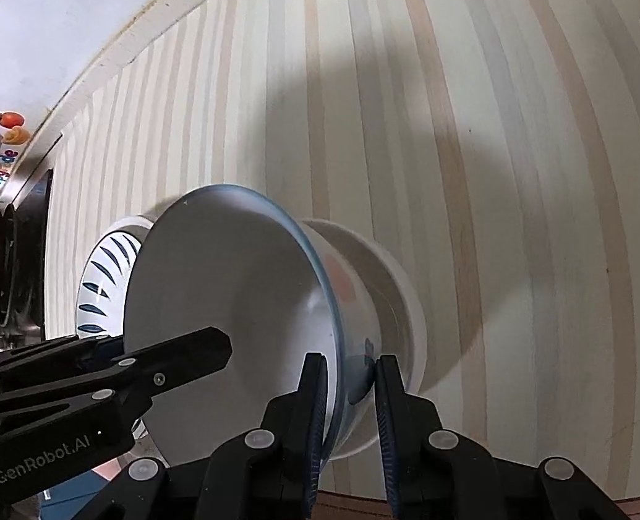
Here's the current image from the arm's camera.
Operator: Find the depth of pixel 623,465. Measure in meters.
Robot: I'd estimate 0.136 meters.
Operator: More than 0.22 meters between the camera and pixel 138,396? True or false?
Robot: false
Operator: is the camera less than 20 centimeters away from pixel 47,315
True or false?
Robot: false
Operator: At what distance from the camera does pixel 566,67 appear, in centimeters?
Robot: Close to 16.9 centimeters.
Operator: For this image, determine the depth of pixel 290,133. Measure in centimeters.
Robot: It's about 27.0 centimeters away.
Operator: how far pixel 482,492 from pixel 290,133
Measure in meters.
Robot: Close to 0.258 meters.
